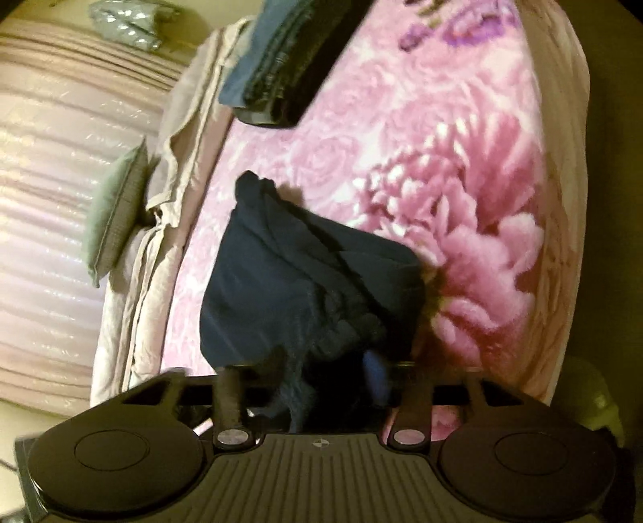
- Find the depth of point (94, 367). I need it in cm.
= 68.1
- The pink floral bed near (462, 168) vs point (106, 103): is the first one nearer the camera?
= yes
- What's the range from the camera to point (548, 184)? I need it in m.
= 0.143
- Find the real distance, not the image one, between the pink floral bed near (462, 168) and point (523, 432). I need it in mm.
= 195
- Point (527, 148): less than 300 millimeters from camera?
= yes
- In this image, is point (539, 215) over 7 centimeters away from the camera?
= yes
